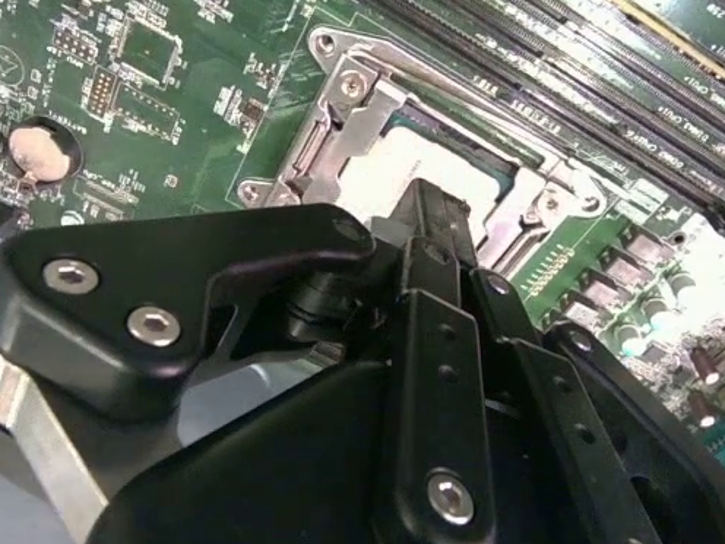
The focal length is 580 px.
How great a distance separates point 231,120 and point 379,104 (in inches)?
1.93

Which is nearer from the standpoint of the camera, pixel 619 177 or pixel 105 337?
pixel 105 337

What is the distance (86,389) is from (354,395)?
0.035 metres

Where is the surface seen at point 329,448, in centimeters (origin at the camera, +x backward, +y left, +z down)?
(-7.4, 0.4, 2.2)

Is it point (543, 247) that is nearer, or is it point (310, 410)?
point (310, 410)

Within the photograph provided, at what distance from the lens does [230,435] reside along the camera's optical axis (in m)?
0.071

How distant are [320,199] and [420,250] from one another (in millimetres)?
67

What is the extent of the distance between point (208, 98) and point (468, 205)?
8.7 centimetres

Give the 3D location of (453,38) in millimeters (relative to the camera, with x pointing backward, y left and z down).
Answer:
(-156, -25, -65)

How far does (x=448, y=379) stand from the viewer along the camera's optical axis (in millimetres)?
87

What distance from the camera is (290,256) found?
10.1cm

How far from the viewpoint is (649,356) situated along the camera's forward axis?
0.689ft

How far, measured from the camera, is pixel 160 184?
200 mm

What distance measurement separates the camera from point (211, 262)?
0.294 feet

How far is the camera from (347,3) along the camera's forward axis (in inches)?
6.20

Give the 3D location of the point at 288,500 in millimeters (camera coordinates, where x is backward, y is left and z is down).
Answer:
(-66, 8, 25)

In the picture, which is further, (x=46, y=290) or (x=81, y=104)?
(x=81, y=104)

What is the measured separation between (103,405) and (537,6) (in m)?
0.140

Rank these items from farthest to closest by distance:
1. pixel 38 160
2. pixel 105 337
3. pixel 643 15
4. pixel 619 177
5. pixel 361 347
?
pixel 38 160 > pixel 619 177 > pixel 643 15 > pixel 361 347 > pixel 105 337

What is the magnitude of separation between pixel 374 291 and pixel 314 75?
83 millimetres

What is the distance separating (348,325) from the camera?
118 millimetres

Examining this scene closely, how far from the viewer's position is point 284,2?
0.160 metres

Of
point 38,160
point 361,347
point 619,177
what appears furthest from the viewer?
point 38,160
